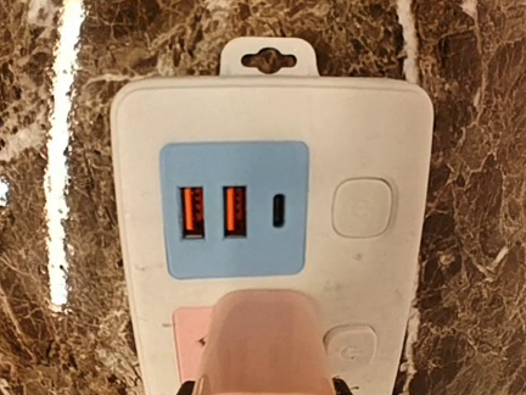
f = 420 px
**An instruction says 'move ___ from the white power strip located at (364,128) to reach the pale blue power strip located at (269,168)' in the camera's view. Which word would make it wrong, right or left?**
right

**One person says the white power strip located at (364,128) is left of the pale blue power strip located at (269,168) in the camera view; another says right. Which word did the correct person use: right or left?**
right

